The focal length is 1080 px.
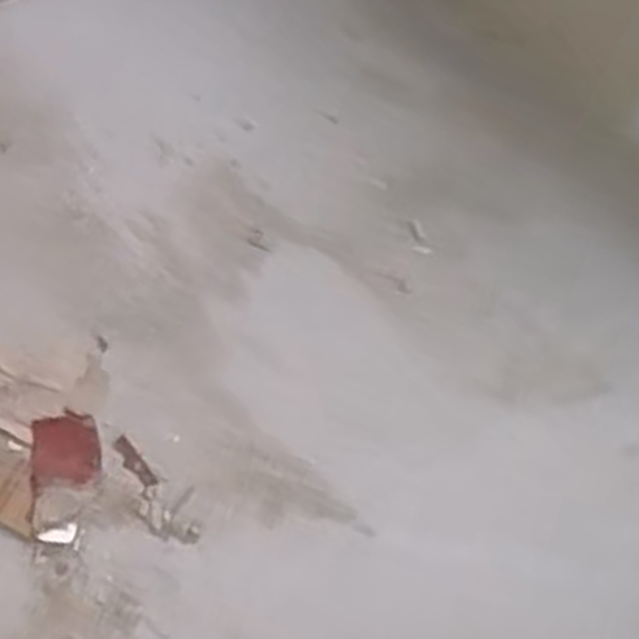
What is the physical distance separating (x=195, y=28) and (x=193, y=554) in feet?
3.533

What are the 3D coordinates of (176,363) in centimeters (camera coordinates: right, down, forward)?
(-21.6, 6.4, 164.5)

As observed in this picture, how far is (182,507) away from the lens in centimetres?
151.8

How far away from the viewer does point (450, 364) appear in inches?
66.69

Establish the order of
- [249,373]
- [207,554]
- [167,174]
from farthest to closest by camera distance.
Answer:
1. [167,174]
2. [249,373]
3. [207,554]

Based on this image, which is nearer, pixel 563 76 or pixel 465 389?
pixel 465 389

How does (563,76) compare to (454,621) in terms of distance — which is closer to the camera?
(454,621)

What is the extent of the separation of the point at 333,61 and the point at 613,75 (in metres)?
0.518

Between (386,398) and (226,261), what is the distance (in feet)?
1.132

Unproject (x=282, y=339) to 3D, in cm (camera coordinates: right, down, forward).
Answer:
(-5.8, 2.9, 168.6)

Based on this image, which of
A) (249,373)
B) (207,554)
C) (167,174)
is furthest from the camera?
(167,174)

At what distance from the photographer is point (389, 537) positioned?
153.6 cm

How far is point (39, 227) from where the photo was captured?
1.778m

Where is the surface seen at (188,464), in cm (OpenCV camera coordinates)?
(-18.4, 19.8, 154.9)

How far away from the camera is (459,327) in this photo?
173.3cm

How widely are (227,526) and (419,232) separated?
60.5cm

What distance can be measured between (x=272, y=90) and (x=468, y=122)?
0.371 m

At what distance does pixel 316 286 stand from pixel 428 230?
0.735 ft

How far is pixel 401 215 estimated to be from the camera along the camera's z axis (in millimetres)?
1849

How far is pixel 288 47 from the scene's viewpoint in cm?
209.3

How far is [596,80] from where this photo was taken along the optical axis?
1950mm

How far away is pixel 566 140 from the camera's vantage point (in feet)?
6.440

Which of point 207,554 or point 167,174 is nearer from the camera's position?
point 207,554
